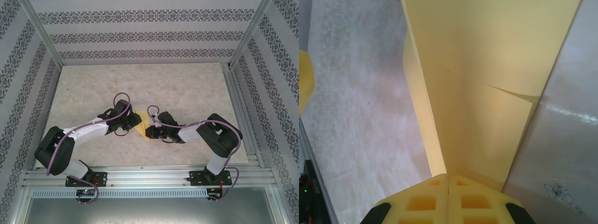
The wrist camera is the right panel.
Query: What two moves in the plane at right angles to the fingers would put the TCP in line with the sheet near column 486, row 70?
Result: 1.8 cm to the right and 5.3 cm up
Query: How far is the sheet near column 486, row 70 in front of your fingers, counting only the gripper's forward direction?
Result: 2.2 cm
